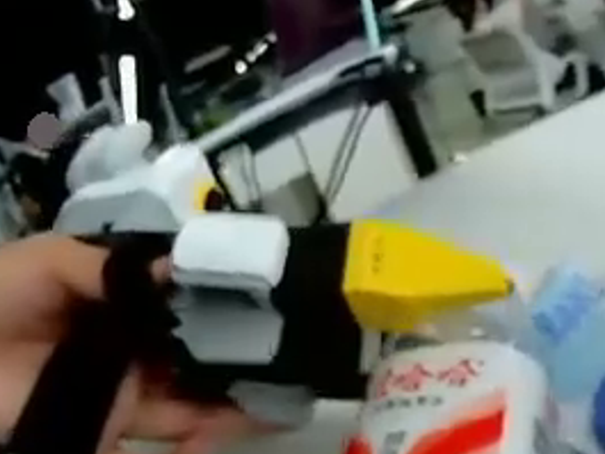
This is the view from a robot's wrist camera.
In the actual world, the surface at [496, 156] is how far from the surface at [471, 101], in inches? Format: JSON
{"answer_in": 170.6}
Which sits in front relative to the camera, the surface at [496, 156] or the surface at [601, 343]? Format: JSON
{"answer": "surface at [601, 343]"}
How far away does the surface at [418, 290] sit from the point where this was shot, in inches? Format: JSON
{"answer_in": 4.8}
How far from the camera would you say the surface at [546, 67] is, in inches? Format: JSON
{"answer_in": 89.2}
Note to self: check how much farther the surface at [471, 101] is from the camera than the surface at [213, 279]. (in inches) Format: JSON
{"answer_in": 169.3}
